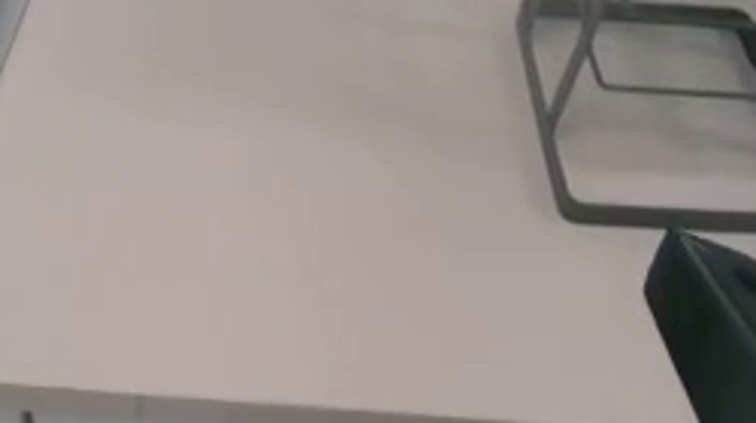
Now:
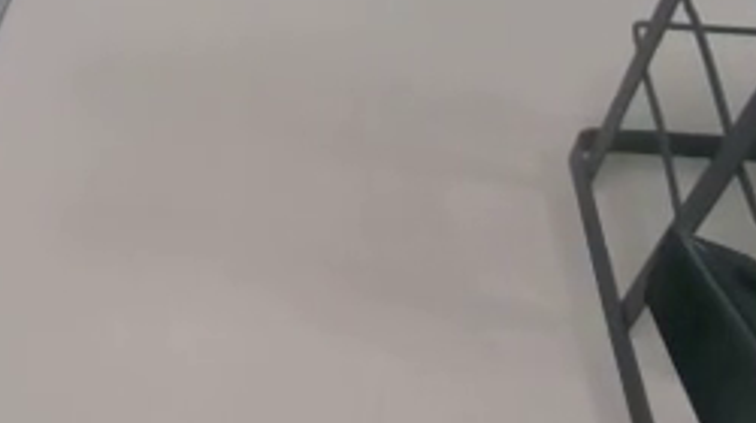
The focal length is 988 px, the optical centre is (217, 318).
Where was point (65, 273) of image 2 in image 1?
[122, 97]
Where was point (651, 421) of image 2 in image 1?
[566, 189]
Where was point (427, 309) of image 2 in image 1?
[400, 121]
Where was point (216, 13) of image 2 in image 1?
out of view
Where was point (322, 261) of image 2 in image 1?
[319, 90]
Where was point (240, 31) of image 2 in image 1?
out of view
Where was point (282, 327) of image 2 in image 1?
[289, 132]
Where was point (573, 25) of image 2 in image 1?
out of view
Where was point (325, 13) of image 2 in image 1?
out of view
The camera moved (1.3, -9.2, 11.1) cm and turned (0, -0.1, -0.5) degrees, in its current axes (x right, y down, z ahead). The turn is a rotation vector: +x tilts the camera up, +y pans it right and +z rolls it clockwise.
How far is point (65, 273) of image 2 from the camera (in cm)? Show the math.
Same point in image 1: (122, 97)
Lens distortion: small
Without the rotation = (122, 97) rotated by (0, 0.1, 0.5) degrees = (126, 96)
Shift in y = 96 - 273 = -177 px
Pixels from centre = 96 - 318 = -222 px
Depth = (focal length · move down - pixels from centre · move ahead) / shift = (988 · (-9.2) - (-222) · 11.1) / (-177) = (-9089.6 - (-2464.2)) / (-177) = -6625.4 / (-177) = 37.4 cm
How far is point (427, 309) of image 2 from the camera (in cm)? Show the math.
Same point in image 1: (400, 121)
Lens distortion: small
Without the rotation = (400, 121) rotated by (0, 0.1, 0.5) degrees = (403, 123)
Shift in y = 123 - 309 = -186 px
Pixels from centre = 123 - 318 = -195 px
Depth = (focal length · move down - pixels from centre · move ahead) / shift = (988 · (-9.2) - (-195) · 11.1) / (-186) = (-9089.6 - (-2164.5)) / (-186) = -6925.1 / (-186) = 37.2 cm
